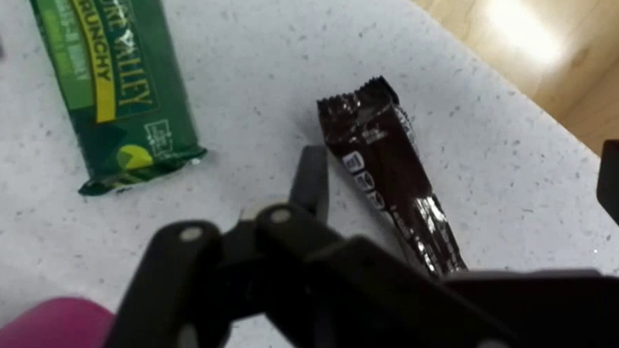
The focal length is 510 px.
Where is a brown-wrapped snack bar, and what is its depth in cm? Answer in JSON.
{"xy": [394, 171], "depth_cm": 19.2}
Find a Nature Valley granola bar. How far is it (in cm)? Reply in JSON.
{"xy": [106, 35], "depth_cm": 18.9}
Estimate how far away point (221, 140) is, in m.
0.220
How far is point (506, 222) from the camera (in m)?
0.224
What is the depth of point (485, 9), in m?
0.359
